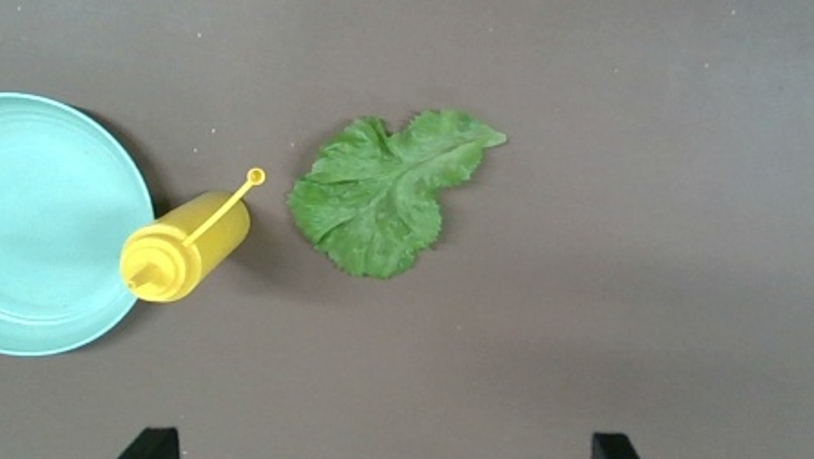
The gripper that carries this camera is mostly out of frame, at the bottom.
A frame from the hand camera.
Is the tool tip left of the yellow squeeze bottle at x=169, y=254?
No

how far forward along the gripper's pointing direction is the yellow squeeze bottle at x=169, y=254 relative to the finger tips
~9 inches

